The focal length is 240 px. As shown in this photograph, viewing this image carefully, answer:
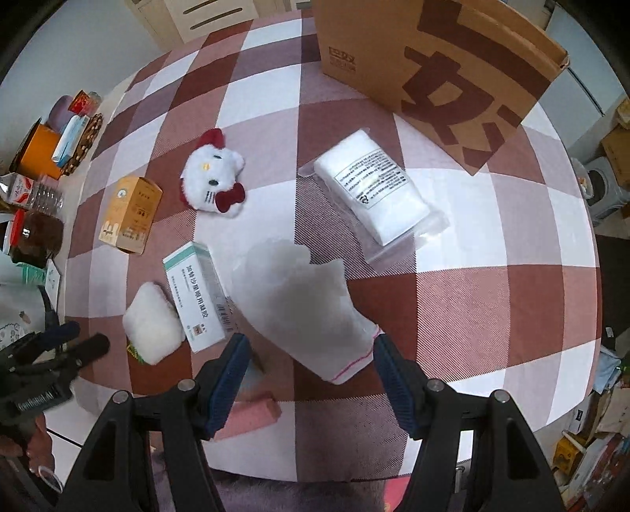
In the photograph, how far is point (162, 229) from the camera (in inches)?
9.25

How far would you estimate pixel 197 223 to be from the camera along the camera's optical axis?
8.98 inches

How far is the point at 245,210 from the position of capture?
0.222 m

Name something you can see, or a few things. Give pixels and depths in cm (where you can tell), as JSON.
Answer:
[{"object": "pink bar", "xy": [252, 418], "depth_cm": 17.4}, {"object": "white cat plush", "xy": [213, 173], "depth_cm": 18.6}, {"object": "teal-white medicine box", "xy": [197, 295], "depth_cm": 18.5}, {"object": "bagged white cloth", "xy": [373, 189], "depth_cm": 17.7}, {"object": "cardboard box", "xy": [440, 59]}, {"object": "white glove", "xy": [307, 307], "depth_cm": 16.4}]

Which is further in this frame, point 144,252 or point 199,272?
point 144,252

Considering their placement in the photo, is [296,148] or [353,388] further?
[296,148]

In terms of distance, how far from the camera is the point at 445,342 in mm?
183

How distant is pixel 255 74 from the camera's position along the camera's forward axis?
252 mm

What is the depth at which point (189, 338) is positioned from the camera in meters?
0.181

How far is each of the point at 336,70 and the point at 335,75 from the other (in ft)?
0.034

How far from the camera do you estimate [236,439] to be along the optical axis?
0.195 metres

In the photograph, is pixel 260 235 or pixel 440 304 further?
pixel 260 235

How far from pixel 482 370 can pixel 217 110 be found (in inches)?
16.74

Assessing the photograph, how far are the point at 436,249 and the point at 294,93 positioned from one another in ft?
0.794

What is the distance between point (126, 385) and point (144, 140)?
352 mm

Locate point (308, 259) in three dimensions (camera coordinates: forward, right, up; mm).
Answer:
(165, -1, 9)

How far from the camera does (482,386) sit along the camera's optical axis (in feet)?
0.557

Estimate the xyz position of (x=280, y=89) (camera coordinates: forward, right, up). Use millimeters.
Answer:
(240, -38, 230)
